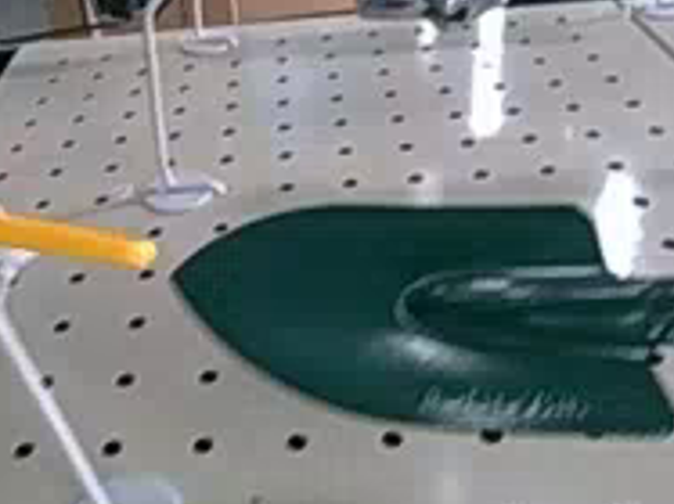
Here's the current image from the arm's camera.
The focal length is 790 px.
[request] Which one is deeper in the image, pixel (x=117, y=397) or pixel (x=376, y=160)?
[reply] pixel (x=376, y=160)
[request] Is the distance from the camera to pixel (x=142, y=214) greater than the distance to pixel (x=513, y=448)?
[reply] Yep
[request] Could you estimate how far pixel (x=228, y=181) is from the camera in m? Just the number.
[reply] 0.372
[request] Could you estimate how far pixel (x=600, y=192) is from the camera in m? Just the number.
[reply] 0.355
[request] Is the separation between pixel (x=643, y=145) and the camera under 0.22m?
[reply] Nope
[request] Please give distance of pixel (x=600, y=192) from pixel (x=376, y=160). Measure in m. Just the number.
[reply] 0.099
